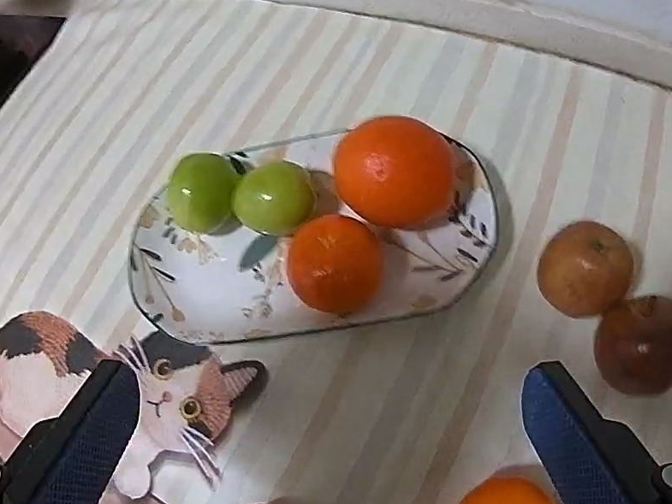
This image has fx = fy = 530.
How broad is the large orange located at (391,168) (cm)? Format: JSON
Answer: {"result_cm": 8.1}
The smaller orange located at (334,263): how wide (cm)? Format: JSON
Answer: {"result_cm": 6.2}
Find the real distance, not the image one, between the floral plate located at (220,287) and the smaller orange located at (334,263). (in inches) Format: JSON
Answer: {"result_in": 4.3}
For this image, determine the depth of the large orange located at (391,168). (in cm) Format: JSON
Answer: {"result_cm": 33.5}
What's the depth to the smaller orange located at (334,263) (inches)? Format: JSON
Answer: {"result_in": 13.1}
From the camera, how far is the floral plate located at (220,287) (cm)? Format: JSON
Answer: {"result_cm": 39.6}
